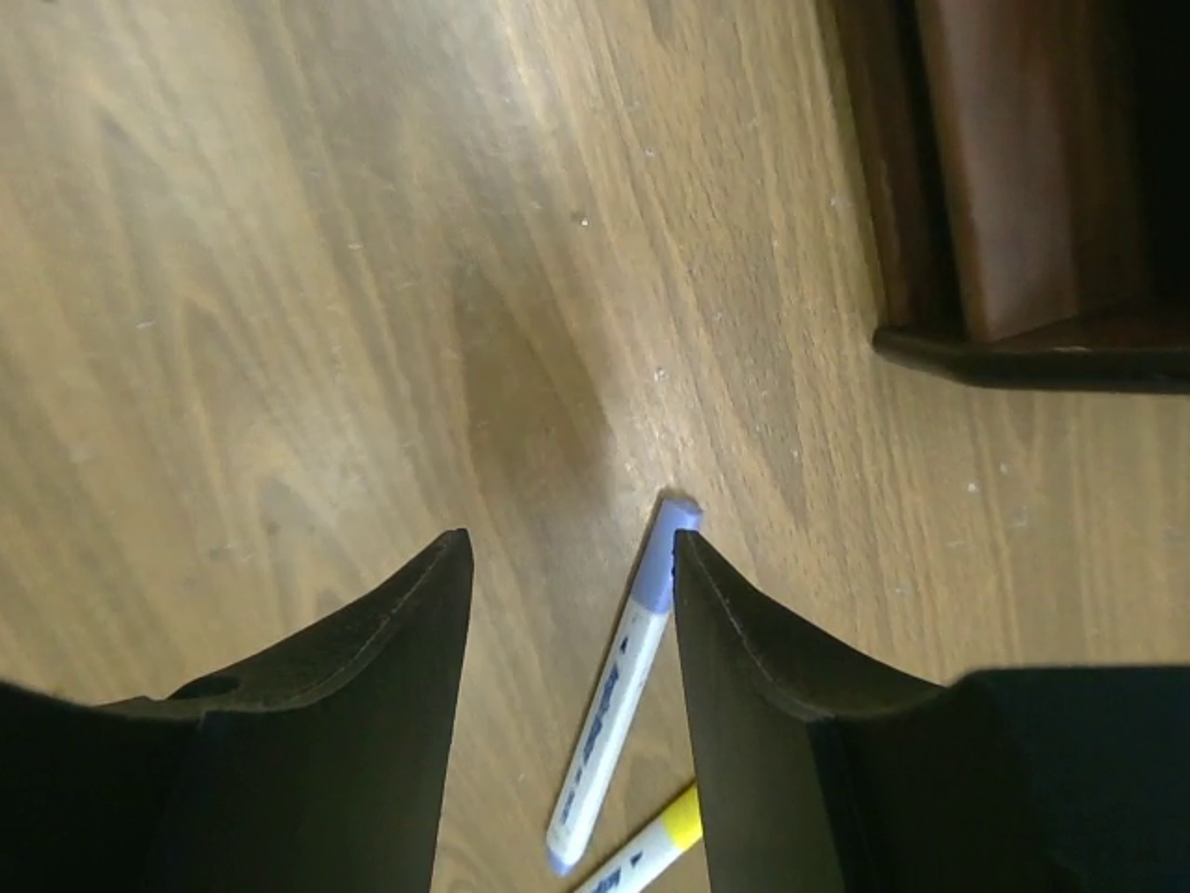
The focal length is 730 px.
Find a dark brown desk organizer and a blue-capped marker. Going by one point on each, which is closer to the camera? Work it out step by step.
Dark brown desk organizer: at (1023, 125), depth ≈ 14.6 cm
Blue-capped marker: at (651, 596), depth ≈ 20.6 cm
Compare the depths: 14.6 < 20.6
Closer to the camera: dark brown desk organizer
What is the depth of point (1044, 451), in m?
0.218
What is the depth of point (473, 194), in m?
0.178
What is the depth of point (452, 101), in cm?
17.2
